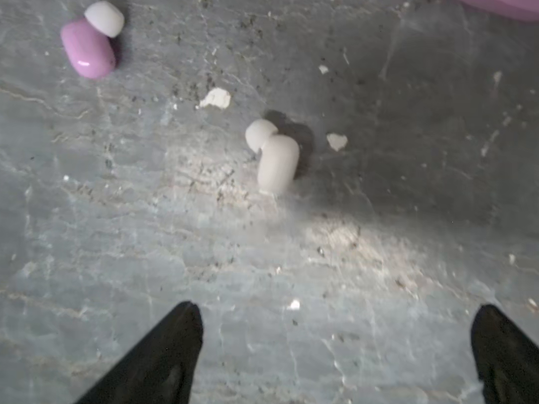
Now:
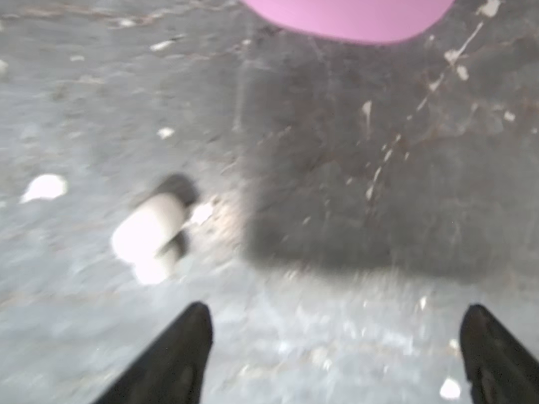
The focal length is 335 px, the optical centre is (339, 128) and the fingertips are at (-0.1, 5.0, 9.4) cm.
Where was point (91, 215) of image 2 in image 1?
[248, 127]
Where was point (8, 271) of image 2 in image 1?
[172, 162]
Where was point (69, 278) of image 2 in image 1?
[218, 177]
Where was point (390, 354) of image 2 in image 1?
[474, 299]
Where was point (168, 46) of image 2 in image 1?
out of view
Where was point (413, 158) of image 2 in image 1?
[529, 128]
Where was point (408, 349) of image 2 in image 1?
[491, 298]
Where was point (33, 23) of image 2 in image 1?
out of view
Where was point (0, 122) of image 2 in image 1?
[195, 38]
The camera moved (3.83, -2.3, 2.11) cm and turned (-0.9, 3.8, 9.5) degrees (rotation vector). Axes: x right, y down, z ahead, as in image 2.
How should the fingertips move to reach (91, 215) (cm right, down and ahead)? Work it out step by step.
Match in image 1: (248, 127)
Lens distortion: small
Without the rotation = (248, 127) rotated by (0.9, -3.8, -9.5) degrees = (224, 139)
Parallax in x = 224 - 91 = 133 px
Pixels from centre = 224 - 339 = -115 px
Depth = (focal length * move right - pixels from centre * move ahead) / parallax = (335 * 3.83 - (-115) * 2.11) / 133 = (1283.05 - (-242.65)) / 133 = 1525.7 / 133 = 11.5 cm
Right of the camera ~ -8.5 cm
Down from the camera ~ 2.8 cm
From the fingertips = (right, down, depth) - fingertips = (-8.5, 2.8, 11.5) - (-0.1, 5.0, 9.4) = (-8.4, -2.2, 2.1) cm
Between the fingers? no
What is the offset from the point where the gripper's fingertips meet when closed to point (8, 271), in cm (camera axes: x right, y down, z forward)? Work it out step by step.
Match in image 1: (172, 162)
Lens distortion: small
Without the rotation = (172, 162) rotated by (0.9, -3.8, -9.5) degrees = (152, 188)
Parallax in x = 152 - 8 = 144 px
Pixels from centre = 152 - 339 = -187 px
Depth = (focal length * move right - pixels from centre * move ahead) / parallax = (335 * 3.83 - (-187) * 2.11) / 144 = (1283.05 - (-394.57)) / 144 = 1677.62 / 144 = 11.7 cm
Right of the camera ~ -11.6 cm
Down from the camera ~ 4.7 cm
From the fingertips = (right, down, depth) - fingertips = (-11.6, 4.7, 11.7) - (-0.1, 5.0, 9.4) = (-11.5, -0.3, 2.3) cm
Between the fingers? no
